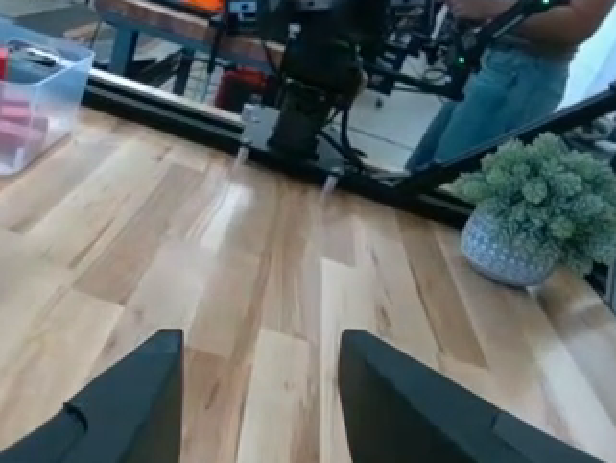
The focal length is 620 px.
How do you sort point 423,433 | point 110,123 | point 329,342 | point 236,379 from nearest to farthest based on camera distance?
point 423,433 → point 236,379 → point 329,342 → point 110,123

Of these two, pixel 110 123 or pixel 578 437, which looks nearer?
pixel 578 437

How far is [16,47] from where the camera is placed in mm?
614

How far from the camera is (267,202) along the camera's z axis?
633 millimetres

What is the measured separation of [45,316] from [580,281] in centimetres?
59.7

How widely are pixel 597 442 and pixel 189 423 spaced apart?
11.41 inches

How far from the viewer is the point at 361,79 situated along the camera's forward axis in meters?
0.685

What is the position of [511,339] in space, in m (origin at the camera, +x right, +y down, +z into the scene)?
(0.167, 0.090, 0.545)

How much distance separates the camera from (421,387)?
3.35 inches

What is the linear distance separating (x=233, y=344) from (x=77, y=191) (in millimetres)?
215

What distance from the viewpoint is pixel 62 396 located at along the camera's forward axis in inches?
11.60

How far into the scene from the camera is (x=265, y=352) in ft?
1.301

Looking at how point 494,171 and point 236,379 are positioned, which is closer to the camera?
point 236,379

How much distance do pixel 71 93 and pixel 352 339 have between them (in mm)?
543

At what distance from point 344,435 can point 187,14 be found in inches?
62.26

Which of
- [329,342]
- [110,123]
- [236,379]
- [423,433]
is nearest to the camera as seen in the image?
[423,433]

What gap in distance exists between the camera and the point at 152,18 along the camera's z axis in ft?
5.440

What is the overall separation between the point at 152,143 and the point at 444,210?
34.8cm

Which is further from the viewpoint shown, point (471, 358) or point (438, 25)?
point (438, 25)

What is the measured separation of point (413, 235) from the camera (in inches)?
27.09

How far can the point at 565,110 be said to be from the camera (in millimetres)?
735

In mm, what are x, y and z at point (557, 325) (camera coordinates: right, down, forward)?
(225, 87, 604)

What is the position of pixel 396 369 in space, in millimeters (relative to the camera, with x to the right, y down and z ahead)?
(12, 20, 91)
